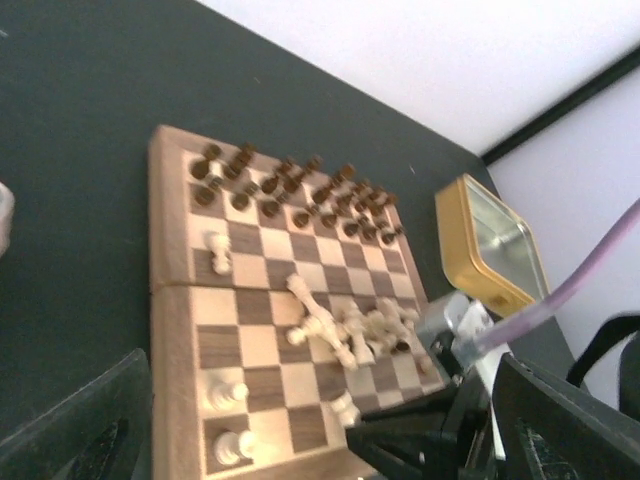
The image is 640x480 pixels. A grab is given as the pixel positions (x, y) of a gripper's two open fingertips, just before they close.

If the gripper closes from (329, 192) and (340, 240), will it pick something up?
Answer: No

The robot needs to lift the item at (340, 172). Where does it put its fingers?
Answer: [[330, 202], [332, 171]]

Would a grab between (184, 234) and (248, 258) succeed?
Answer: Yes

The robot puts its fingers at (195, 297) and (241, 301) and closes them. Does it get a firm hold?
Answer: No

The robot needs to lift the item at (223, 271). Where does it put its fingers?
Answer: [[195, 251], [238, 259]]

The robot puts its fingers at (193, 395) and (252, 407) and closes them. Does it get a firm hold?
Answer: Yes

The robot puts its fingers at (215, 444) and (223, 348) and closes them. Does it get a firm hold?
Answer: No

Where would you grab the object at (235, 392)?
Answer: [[206, 418], [239, 376]]

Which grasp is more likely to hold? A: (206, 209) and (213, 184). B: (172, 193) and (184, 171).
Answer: A

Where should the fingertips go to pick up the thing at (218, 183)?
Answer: [[197, 180], [213, 208]]

